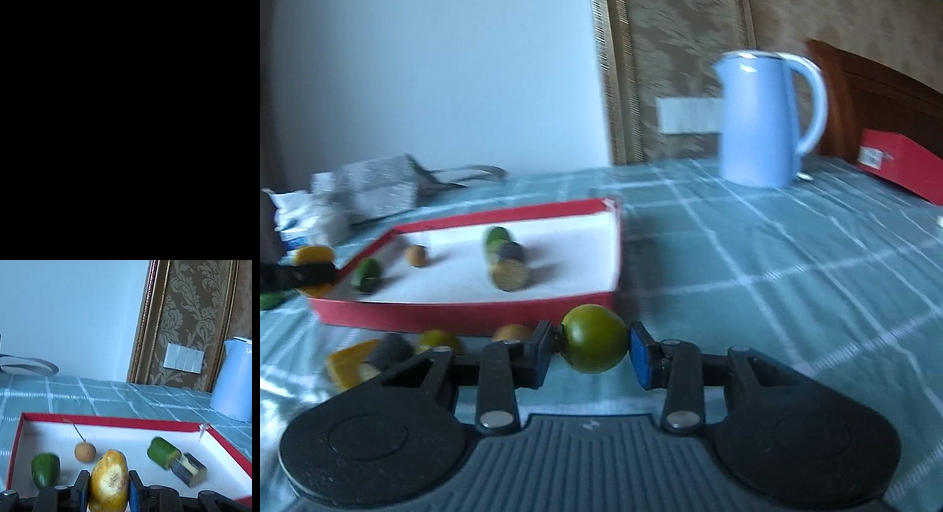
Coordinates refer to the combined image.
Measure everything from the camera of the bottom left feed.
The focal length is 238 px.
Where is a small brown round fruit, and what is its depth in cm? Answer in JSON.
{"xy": [85, 452], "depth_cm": 28.0}
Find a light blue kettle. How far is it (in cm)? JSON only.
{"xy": [245, 379], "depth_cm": 58.2}
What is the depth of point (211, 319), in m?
0.81
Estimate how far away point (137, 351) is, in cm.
75.3
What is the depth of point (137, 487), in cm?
11.6
